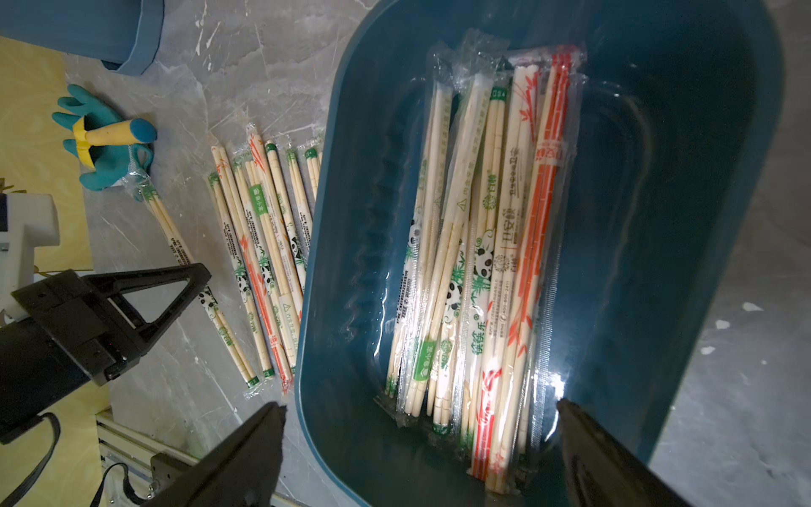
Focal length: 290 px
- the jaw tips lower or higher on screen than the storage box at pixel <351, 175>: Lower
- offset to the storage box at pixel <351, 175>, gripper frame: Left: 0.034 m, up: 0.053 m, forward: 0.099 m
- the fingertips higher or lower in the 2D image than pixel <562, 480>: Higher
